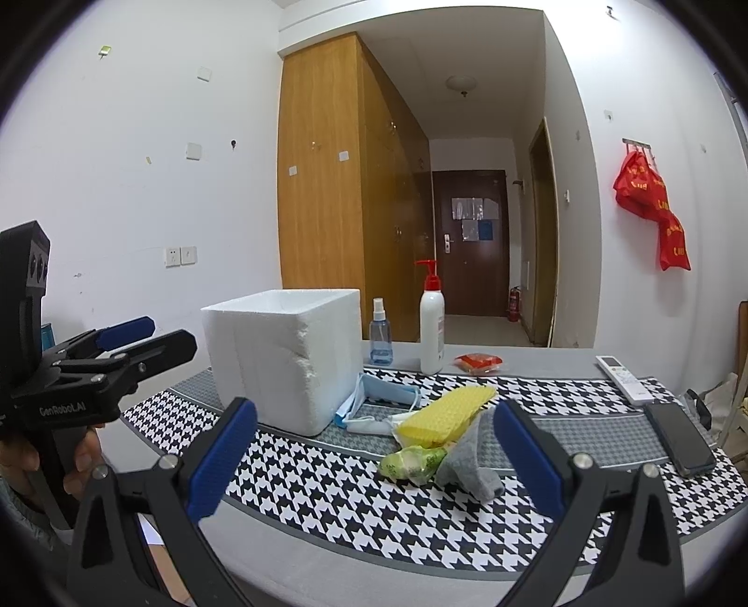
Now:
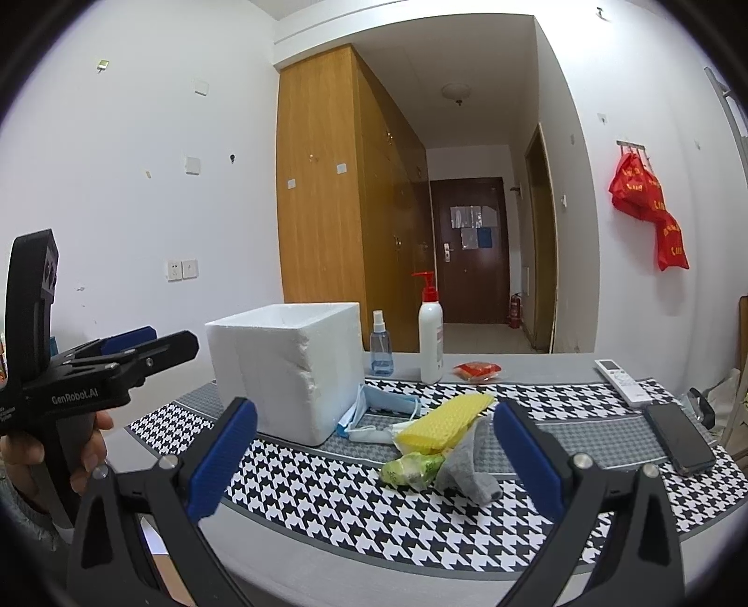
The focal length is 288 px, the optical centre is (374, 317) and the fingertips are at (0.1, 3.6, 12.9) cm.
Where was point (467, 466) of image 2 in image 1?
[470, 461]
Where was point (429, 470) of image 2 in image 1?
[430, 464]
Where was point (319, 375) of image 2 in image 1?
[317, 363]
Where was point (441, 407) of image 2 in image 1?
[442, 399]
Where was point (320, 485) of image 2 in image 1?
[316, 477]
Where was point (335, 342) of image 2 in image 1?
[334, 330]
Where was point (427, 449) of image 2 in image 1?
[428, 442]
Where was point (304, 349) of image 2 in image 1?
[303, 336]
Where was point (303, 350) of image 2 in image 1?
[301, 337]
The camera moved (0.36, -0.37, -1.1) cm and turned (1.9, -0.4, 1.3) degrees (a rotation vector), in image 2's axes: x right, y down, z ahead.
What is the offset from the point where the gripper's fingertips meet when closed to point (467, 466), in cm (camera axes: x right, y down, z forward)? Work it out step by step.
Same point in image 1: (470, 461)
Lens distortion: noticeable, but triangulation still works here
Without the rotation = (470, 461) rotated by (-1.9, 0.4, -1.3) degrees = (477, 471)
Parallax in x = 477 - 467 = 10 px
Pixels from centre = 477 - 374 = 103 px
Depth = (focal length * move right - pixels from centre * move ahead) / parallax = (288 * 0.36 - 103 * (-1.1)) / 10 = (103.68 - (-113.3)) / 10 = 216.98 / 10 = 21.7 cm
Right of the camera: about 8.1 cm
Down from the camera: about 13.0 cm
Offset = (right, down, depth) - fingertips = (8.1, 13.0, 21.7) - (0.1, 3.6, 12.9) = (8.0, 9.4, 8.8) cm
Between the fingers? no
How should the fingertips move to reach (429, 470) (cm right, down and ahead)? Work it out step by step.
Same point in image 1: (430, 464)
Lens distortion: too large to triangulate
Depth by eye: about 25.0 cm
Right of the camera: about 5.5 cm
Down from the camera: about 15.0 cm
Offset = (right, down, depth) - fingertips = (5.5, 15.0, 25.0) - (0.1, 3.6, 12.9) = (5.4, 11.4, 12.1) cm
Between the fingers? no
